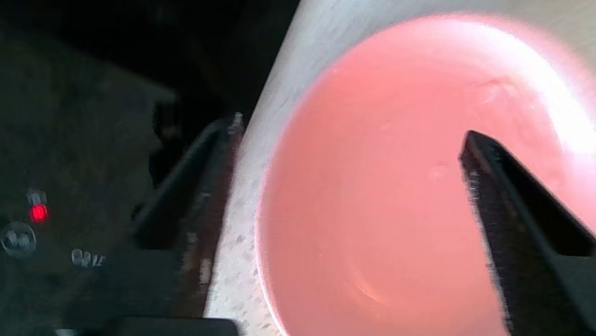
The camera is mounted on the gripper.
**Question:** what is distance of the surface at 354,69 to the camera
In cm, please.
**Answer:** about 21.0 centimeters

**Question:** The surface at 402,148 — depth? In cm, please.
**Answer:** about 22.8 centimeters

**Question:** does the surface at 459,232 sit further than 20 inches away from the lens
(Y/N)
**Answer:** N

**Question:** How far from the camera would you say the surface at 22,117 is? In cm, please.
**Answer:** about 18.1 centimeters

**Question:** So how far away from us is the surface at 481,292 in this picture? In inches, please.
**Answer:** about 9.8 inches

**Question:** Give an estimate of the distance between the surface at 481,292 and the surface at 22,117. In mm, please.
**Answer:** about 259 millimeters

